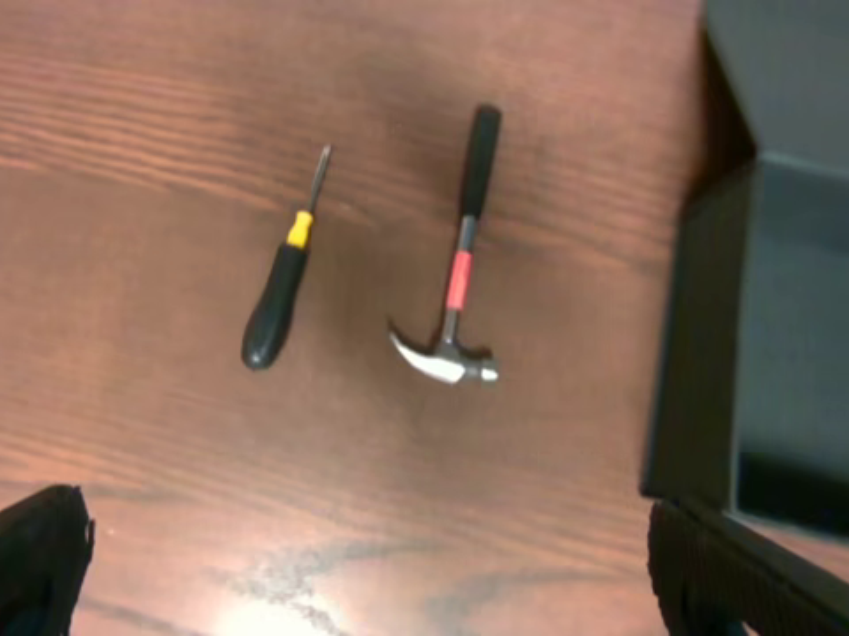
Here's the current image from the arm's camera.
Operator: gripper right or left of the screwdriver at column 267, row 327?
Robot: right
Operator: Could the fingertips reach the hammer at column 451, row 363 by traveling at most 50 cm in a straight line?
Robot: yes
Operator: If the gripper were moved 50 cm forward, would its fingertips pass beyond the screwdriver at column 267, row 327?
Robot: yes
